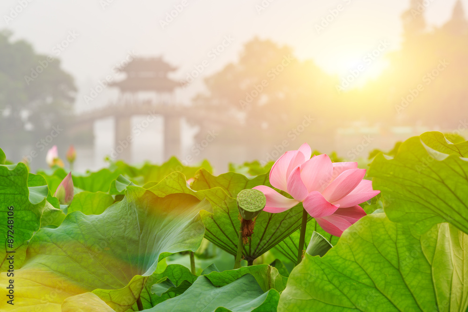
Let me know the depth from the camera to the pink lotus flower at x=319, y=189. approx. 115.4 cm
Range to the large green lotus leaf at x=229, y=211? approx. 120.2 cm
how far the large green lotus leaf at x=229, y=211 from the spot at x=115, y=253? approx. 30.5 cm
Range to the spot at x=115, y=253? approx. 119.5 cm
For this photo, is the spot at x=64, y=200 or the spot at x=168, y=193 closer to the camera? the spot at x=168, y=193
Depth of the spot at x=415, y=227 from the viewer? approx. 96.5 cm
